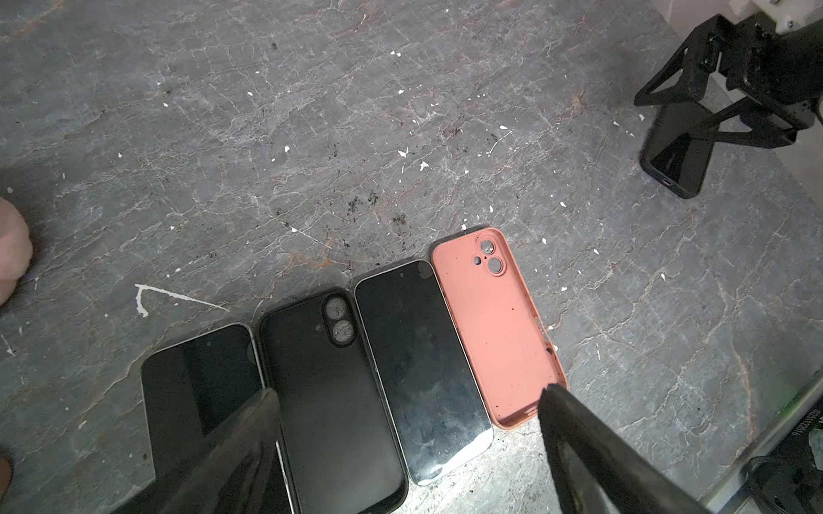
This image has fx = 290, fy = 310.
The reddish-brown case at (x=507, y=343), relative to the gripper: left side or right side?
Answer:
right
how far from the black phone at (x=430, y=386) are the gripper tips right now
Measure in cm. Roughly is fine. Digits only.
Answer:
15
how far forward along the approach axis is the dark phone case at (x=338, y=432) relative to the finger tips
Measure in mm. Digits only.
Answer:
67
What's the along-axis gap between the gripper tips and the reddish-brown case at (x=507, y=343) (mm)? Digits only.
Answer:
127
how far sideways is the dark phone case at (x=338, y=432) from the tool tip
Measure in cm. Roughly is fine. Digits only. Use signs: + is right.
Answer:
-5
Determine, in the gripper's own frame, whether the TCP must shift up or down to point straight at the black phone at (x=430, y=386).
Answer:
down
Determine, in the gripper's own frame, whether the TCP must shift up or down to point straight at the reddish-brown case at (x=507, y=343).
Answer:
down
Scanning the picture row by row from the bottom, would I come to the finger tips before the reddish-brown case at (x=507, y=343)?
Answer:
yes
